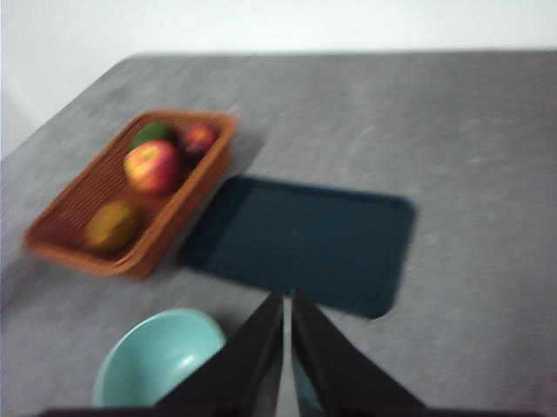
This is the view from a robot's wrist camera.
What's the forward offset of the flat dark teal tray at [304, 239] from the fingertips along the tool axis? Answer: Approx. 0.319 metres
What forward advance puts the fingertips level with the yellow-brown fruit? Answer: Approx. 0.343 metres
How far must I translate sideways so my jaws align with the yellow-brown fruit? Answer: Left by 0.216 metres
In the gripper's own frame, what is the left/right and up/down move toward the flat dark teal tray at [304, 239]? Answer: Right by 0.022 metres; down by 0.133 metres
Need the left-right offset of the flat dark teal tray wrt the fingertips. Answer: Right by 0.022 metres
